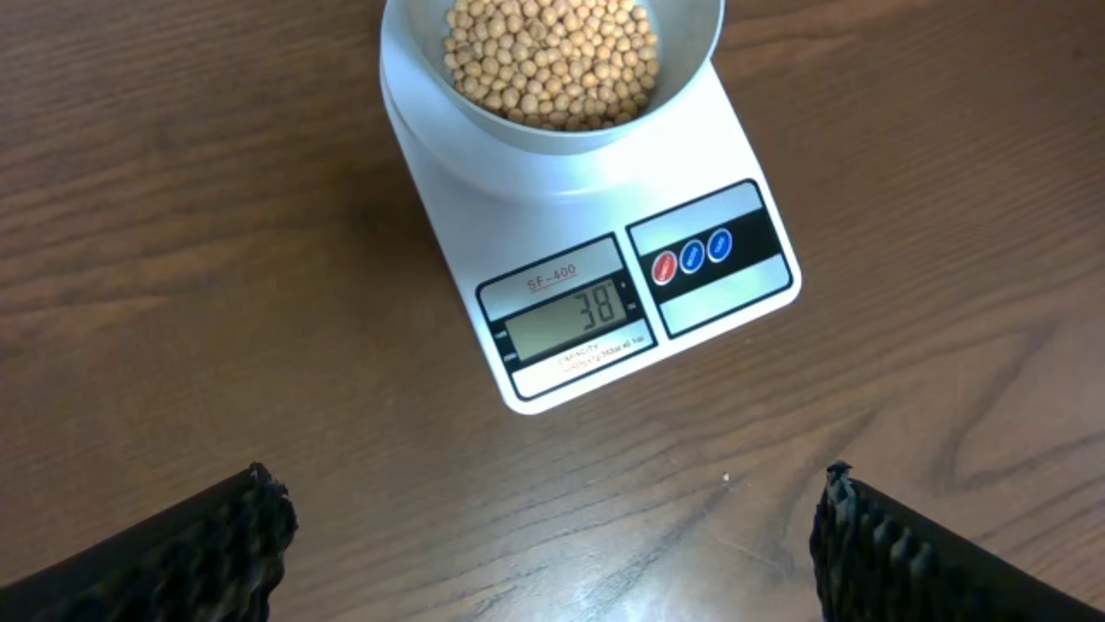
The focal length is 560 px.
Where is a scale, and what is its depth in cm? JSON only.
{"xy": [615, 244], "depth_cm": 25.4}
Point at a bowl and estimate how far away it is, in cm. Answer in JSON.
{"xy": [681, 61], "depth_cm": 22.6}
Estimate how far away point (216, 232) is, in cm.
25.9
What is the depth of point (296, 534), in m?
0.244
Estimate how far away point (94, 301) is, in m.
0.249
